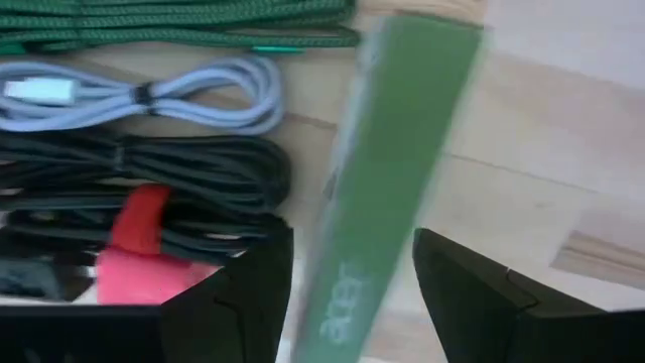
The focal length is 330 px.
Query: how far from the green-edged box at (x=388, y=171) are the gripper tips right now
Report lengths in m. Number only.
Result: 0.055
